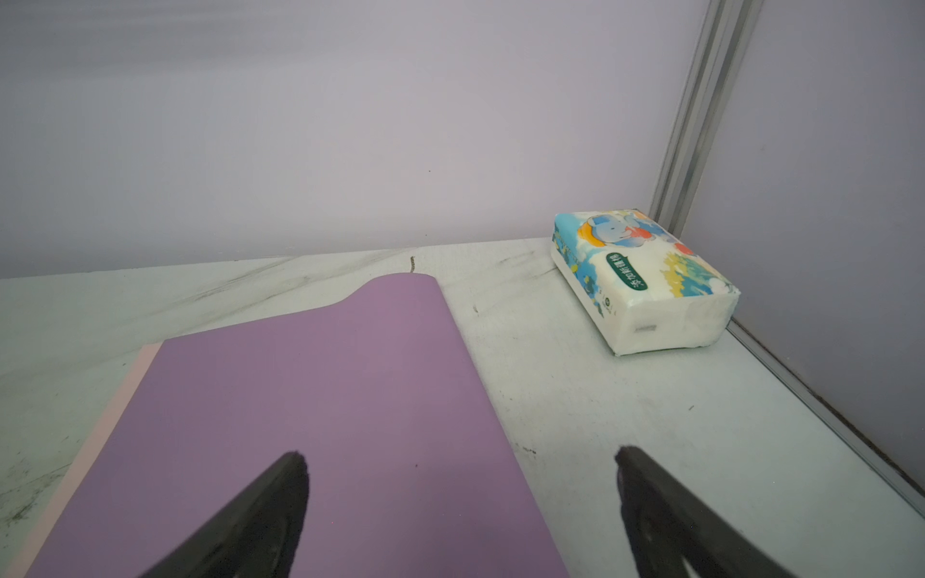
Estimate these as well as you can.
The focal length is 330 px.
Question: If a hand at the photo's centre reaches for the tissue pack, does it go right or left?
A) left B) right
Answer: B

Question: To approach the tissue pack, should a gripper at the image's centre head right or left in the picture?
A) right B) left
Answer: A

